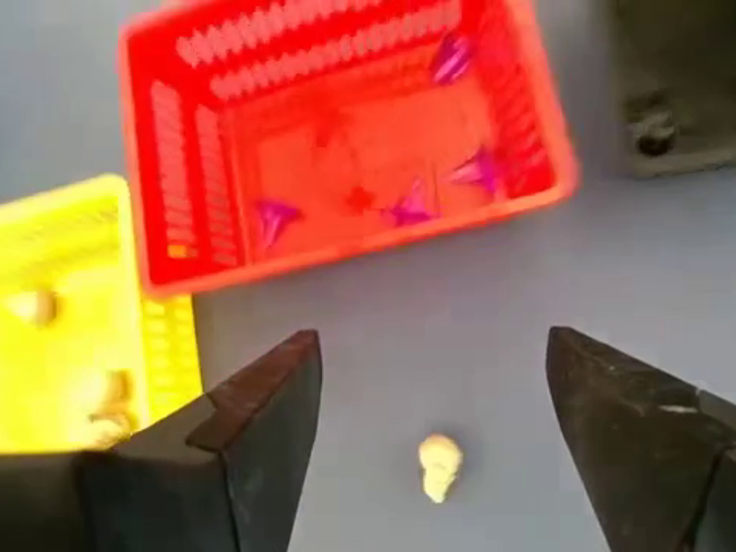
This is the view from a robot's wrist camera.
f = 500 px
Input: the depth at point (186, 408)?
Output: 7 centimeters.
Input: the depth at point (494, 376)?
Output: 20 centimeters.
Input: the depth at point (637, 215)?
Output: 20 centimeters.
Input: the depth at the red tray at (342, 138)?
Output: 24 centimeters.
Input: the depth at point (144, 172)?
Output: 19 centimeters.
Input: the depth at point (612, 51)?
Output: 21 centimeters.
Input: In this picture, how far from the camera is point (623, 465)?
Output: 8 centimeters.
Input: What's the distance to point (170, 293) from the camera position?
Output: 18 centimeters.
